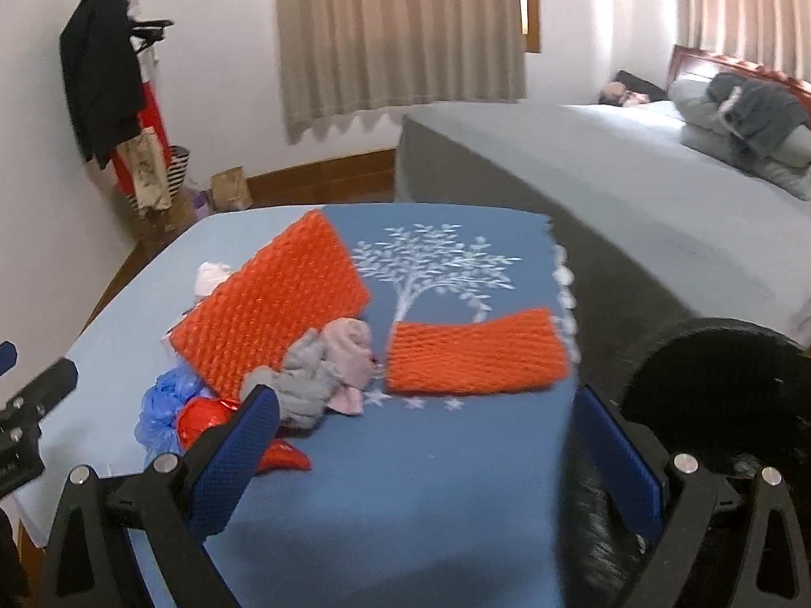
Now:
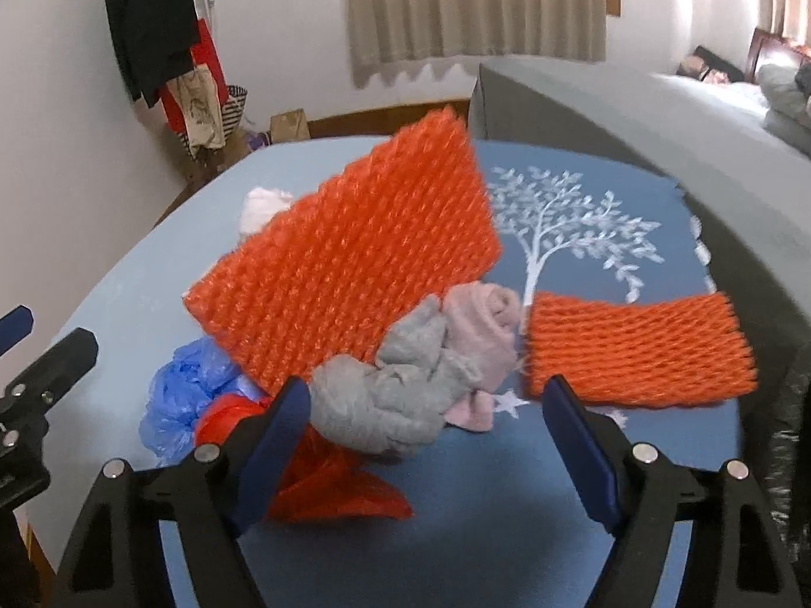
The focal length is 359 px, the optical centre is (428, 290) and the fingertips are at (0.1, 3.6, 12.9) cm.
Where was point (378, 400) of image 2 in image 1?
[278, 386]
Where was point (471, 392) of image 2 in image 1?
[343, 388]
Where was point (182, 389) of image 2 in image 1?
[164, 401]
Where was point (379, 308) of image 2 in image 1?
[285, 339]
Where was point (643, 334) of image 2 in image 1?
[474, 343]
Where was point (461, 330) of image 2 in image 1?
[331, 348]
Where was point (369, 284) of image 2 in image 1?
[277, 324]
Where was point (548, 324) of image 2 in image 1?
[401, 342]
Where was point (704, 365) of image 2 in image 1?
[523, 361]
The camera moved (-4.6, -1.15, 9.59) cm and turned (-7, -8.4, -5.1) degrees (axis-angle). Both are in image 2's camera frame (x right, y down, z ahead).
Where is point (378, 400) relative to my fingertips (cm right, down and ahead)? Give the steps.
In image 1: (278, 386)
Lens distortion: too large to triangulate
Depth ≈ 11.8 cm
Right of the camera ≈ -1.7 cm
Down from the camera ≈ 3.8 cm
Offset = (right, down, depth) − fingertips = (-1.7, 3.8, 11.8) − (0.1, 3.6, 12.9) = (-1.8, 0.2, -1.1) cm
Would the fingertips close on that exact spot? yes
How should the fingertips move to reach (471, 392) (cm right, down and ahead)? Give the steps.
In image 1: (343, 388)
Lens distortion: too large to triangulate
Depth ≈ 15.5 cm
Right of the camera ≈ 1.9 cm
Down from the camera ≈ 4.6 cm
Offset = (right, down, depth) − fingertips = (1.9, 4.6, 15.5) − (0.1, 3.6, 12.9) = (1.8, 1.0, 2.6) cm
Would the fingertips close on that exact spot? no
